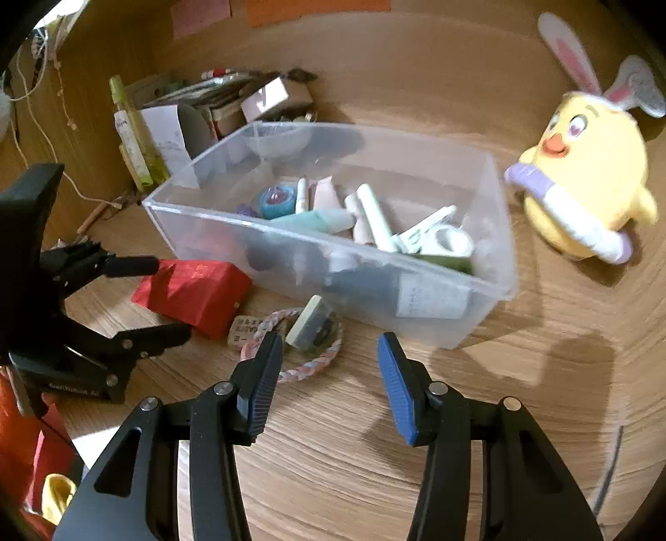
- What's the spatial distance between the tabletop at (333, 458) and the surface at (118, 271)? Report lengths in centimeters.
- roughly 21.6cm
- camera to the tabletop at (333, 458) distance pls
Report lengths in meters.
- 0.119m, roughly.
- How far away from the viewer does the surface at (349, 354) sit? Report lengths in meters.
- Its depth is about 0.160m.
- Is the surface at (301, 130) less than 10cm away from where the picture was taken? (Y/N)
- N.
